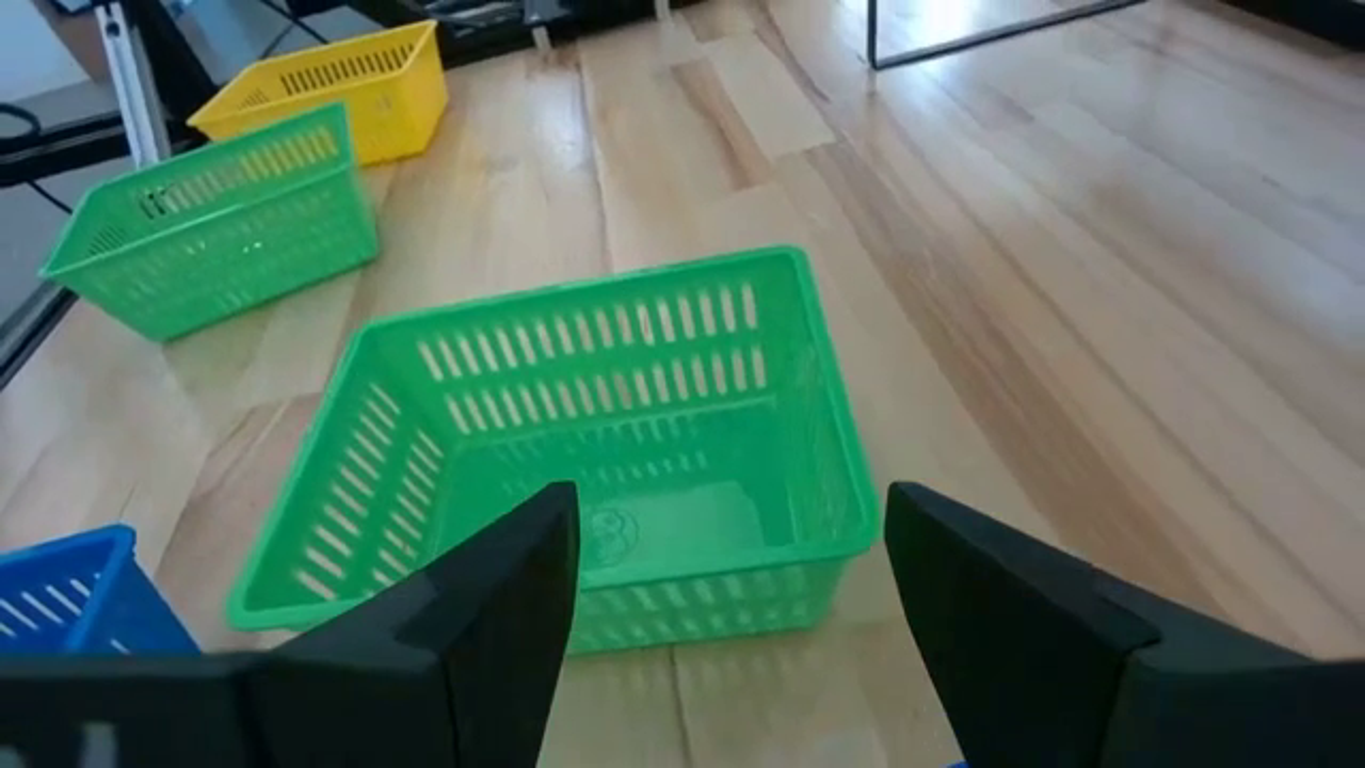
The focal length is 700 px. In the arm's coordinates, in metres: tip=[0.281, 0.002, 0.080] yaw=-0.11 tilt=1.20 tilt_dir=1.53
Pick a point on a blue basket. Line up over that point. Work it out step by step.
Blue basket: at (88, 572)
Where the gripper would land: (792, 744)
Error right in the image ≈ -0.184 m
Error up in the image ≈ 0.038 m
Image right, in the arm's axes = (cos(yaw), sin(yaw)) = (cos(-0.11), sin(-0.11)) = (0.994, -0.110)
Image up, in the arm's axes = (-sin(yaw), cos(yaw)) = (0.110, 0.994)
Move = error right × image right + error up × image up = -0.184 × (0.994, -0.110) + 0.038 × (0.110, 0.994) = (-0.179, 0.058) m
Goal = tip + move = (0.281, 0.002) + (-0.179, 0.058) = (0.102, 0.060) m
Distance to move = √((-0.179)² + 0.058²) = 0.188 m
Already lined up (within 0.02 m)? 0.188 ≥ 0.02, so no
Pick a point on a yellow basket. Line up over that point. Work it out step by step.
Yellow basket: at (367, 84)
Where the gripper would land: (792, 744)
Error right in the image ≈ -0.212 m
Error up in the image ≈ 0.384 m
Image right, in the arm's axes = (cos(yaw), sin(yaw)) = (cos(-0.11), sin(-0.11)) = (0.994, -0.110)
Image up, in the arm's axes = (-sin(yaw), cos(yaw)) = (0.110, 0.994)
Move = error right × image right + error up × image up = -0.212 × (0.994, -0.110) + 0.384 × (0.110, 0.994) = (-0.168, 0.405) m
Goal = tip + move = (0.281, 0.002) + (-0.168, 0.405) = (0.113, 0.407) m
Distance to move = √((-0.168)² + 0.405²) = 0.438 m
Already lined up (within 0.02 m)? 0.438 ≥ 0.02, so no
